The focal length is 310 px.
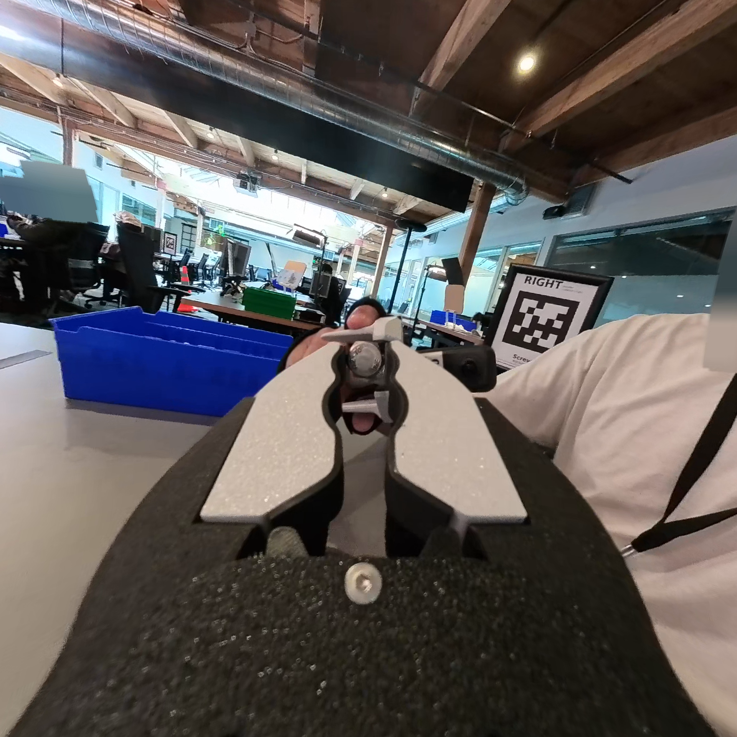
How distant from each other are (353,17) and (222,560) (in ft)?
13.41

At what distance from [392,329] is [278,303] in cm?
168.6

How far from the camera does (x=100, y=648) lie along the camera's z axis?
0.04 meters

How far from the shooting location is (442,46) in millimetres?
2803

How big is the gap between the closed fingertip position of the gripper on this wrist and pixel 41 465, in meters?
0.35

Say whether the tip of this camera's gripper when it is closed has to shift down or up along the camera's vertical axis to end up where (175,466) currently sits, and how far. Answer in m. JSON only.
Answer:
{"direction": "down", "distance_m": 0.032}

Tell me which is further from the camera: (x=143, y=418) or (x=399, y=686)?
(x=143, y=418)

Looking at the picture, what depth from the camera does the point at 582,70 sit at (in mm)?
2760

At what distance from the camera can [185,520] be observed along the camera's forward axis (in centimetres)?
6.2

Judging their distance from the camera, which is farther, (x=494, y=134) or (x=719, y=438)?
(x=494, y=134)

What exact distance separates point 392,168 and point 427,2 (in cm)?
151.2

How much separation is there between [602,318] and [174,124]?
6.75m

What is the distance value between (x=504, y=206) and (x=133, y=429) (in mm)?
5266

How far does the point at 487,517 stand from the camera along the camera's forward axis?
63mm

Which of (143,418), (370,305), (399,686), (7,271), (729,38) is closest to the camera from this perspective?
(399,686)

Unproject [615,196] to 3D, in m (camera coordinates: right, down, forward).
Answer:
(2.815, -1.955, 3.519)

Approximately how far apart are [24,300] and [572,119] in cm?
569.8

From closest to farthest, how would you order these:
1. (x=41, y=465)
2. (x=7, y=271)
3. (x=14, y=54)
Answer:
(x=41, y=465) → (x=7, y=271) → (x=14, y=54)

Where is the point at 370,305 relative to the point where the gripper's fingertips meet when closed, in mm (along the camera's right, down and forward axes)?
(2, -37, 83)

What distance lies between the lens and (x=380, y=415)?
192 mm

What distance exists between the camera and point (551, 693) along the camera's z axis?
0.128 feet

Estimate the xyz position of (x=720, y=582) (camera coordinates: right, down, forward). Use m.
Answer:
(0.301, 0.183, 0.264)

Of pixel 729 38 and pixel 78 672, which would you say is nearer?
pixel 78 672

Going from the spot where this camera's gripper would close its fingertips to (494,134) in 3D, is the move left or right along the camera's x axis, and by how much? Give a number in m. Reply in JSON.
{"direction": "right", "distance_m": 1.491}

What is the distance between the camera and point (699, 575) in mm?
277

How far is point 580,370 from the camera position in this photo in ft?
1.42

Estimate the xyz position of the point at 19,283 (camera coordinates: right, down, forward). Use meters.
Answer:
(-3.351, -0.812, 2.965)
